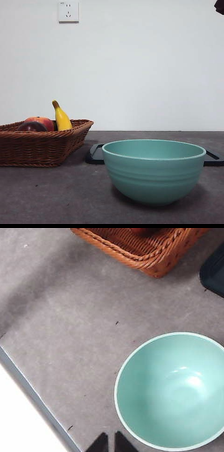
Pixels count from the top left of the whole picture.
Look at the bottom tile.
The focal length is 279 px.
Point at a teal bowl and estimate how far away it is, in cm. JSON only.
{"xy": [177, 390], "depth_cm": 32.4}
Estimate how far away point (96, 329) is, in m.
0.406
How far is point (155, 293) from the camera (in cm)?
38.9
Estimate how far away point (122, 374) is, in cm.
30.7
